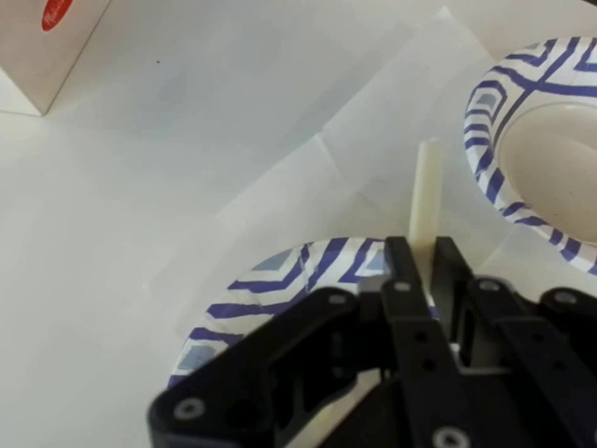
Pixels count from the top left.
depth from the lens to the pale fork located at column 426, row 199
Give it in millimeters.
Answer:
165 millimeters or so.
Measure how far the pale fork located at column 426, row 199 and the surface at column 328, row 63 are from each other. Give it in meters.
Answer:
Estimated: 0.169 meters.
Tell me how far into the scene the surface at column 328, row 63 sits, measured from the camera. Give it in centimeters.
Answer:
Somewhere near 30.1 centimeters.
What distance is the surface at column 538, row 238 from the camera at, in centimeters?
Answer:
23.9 centimeters.
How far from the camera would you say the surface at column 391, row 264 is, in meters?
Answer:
The camera is 0.146 meters from the surface at column 391, row 264.
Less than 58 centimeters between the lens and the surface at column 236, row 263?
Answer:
Yes
